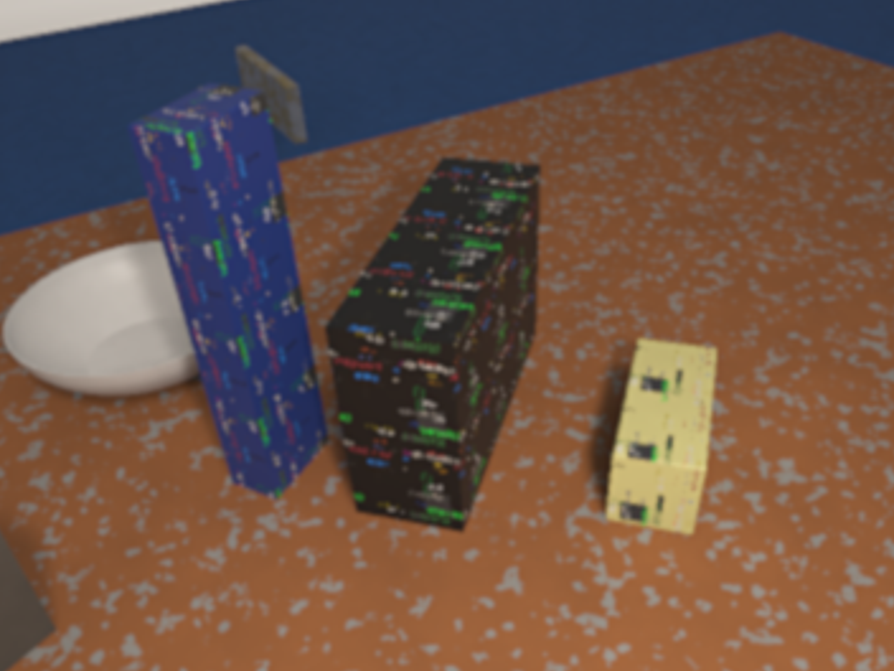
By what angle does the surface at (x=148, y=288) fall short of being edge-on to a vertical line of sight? 49 deg
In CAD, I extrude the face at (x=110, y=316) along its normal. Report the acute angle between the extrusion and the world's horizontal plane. 56 deg
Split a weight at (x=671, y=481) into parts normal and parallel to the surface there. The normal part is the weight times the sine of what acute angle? 0 deg
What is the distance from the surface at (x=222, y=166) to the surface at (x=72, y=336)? 29.3 centimeters
